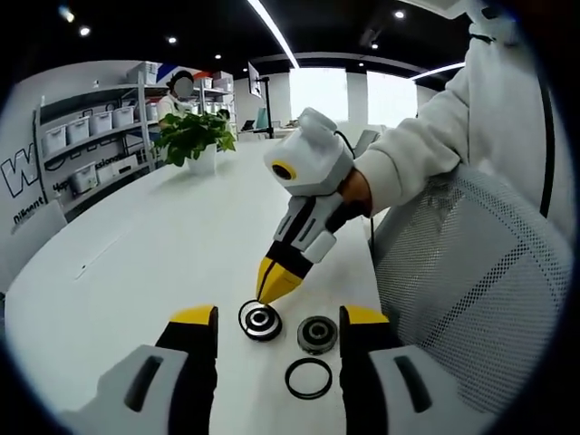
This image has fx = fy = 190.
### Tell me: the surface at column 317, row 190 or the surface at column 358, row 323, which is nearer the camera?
the surface at column 358, row 323

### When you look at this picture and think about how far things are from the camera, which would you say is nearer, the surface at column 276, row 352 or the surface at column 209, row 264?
the surface at column 276, row 352

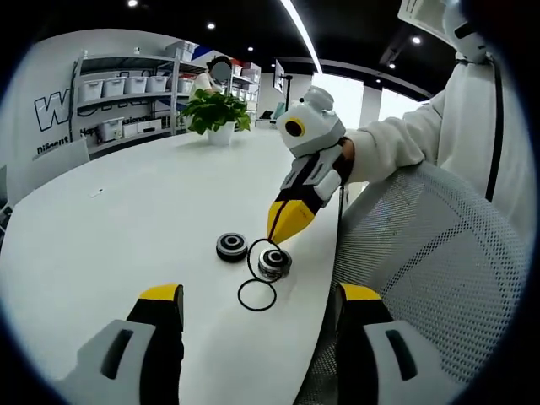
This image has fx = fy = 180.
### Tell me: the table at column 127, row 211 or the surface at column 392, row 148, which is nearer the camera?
the surface at column 392, row 148

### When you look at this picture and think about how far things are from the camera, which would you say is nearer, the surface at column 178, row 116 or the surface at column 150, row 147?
the surface at column 150, row 147

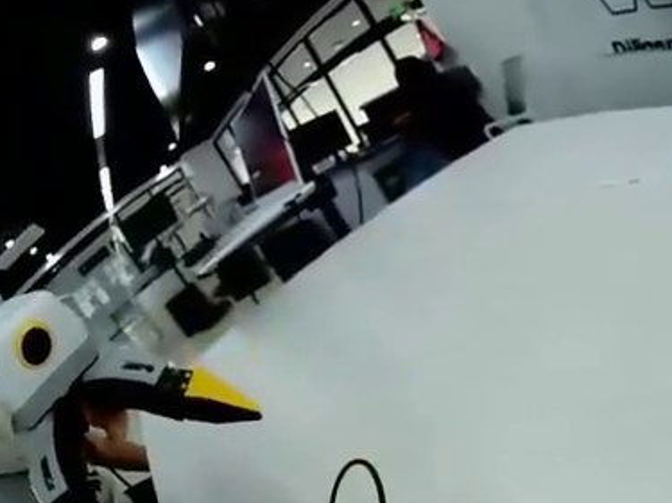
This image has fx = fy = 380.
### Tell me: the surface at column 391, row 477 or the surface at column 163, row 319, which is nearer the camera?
the surface at column 391, row 477

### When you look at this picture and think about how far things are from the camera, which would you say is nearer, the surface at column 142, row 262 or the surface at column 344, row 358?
the surface at column 344, row 358

